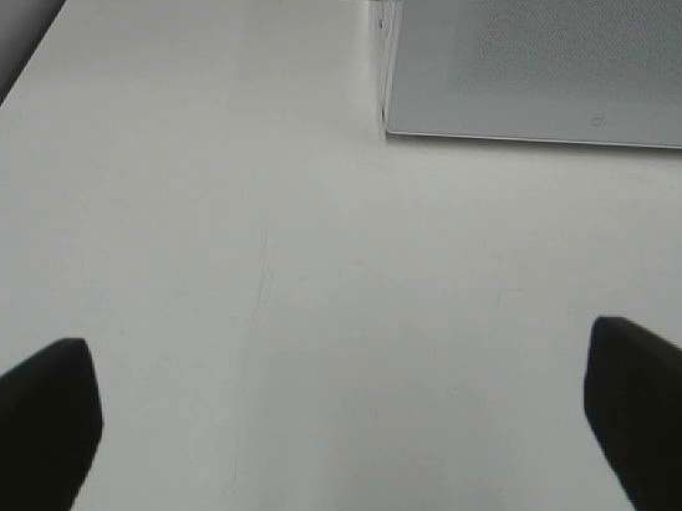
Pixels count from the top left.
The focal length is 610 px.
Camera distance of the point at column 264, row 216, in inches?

I'd estimate 20.4 inches.

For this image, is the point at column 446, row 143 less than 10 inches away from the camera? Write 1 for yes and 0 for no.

0

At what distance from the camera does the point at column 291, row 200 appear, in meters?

0.529 meters, roughly.

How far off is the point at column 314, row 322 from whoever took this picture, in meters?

About 0.454 meters.

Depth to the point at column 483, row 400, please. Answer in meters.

About 0.419 meters.

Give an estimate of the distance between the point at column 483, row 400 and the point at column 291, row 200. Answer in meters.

Straight line: 0.228 meters.

